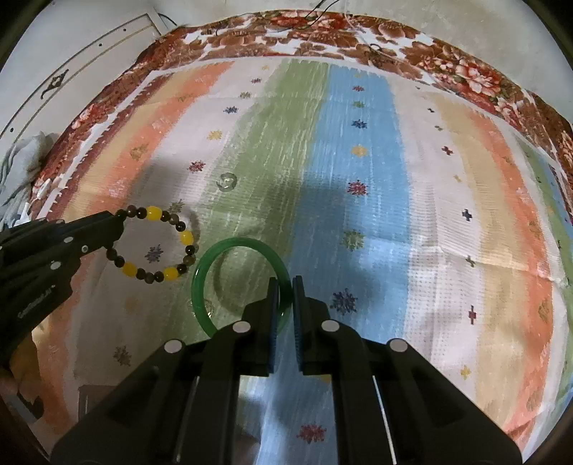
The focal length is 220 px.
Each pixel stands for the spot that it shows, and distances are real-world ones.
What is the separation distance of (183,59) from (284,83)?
1.423 feet

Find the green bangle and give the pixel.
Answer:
[239, 286]

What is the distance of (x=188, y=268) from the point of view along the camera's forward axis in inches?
7.49

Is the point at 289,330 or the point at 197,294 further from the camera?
the point at 289,330

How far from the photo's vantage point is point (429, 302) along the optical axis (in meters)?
0.163

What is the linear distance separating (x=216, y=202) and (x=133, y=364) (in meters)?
0.193

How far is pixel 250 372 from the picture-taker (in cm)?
6.5

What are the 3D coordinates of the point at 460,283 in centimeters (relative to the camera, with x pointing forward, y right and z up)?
(16.6, 17.5, -5.2)

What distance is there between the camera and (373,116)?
0.917 feet

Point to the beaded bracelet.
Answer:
(154,248)

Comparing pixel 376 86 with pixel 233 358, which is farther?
pixel 376 86

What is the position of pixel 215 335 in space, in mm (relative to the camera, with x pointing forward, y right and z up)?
(73, -26, -39)

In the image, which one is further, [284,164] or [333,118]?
[333,118]

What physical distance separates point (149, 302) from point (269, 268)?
0.406 ft

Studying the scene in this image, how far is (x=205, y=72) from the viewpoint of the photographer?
1.279ft

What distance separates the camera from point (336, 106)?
0.959ft

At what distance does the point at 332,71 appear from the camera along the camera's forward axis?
0.353 m

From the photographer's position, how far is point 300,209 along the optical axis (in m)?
0.214

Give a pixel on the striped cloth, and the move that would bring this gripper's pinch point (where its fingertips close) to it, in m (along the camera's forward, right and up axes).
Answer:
[412,214], offset (0.074, 0.130, 0.054)

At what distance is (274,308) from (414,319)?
13.9 centimetres
